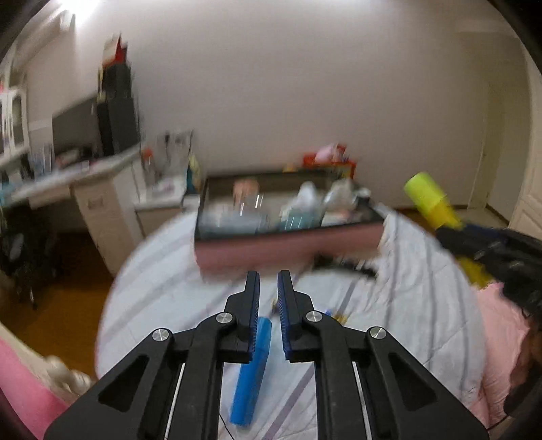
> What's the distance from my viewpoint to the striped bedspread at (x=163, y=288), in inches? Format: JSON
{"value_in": 9.5}
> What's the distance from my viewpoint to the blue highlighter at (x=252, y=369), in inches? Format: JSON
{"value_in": 5.4}
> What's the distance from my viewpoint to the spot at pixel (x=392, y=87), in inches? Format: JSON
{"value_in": 47.5}
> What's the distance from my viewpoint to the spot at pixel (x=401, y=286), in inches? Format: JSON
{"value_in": 9.3}
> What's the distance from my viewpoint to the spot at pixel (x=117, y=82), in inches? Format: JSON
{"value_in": 29.8}
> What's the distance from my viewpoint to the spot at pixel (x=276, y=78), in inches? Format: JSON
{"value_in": 44.6}
